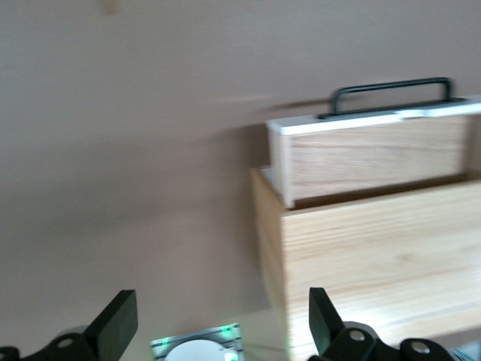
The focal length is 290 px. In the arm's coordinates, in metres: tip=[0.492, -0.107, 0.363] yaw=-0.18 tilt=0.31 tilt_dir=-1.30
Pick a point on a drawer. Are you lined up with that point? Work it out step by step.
Drawer: pixel (368, 154)
Spot straight below the gripper: (205, 144)
Offset right in the image ≈ 0.218 m
Offset up in the image ≈ 0.006 m (measured in the arm's xy plane; from this camera angle, the point appears below the landing spot)
Image right, in the arm's axes = (cos(yaw), sin(yaw)) = (cos(-0.18), sin(-0.18)) = (0.984, -0.179)
Image up, in the arm's axes = (-sin(yaw), cos(yaw)) = (0.179, 0.984)
Move = offset right × image right + offset up × image up = 0.218 × (0.984, -0.179) + 0.006 × (0.179, 0.984) = (0.216, -0.033) m
Target = tip + move = (0.492, -0.107) + (0.216, -0.033) = (0.708, -0.140) m
Distance to move = √(0.216² + (-0.033)²) = 0.219 m
Lined up (within 0.02 m)? 0.219 ≥ 0.02, so no
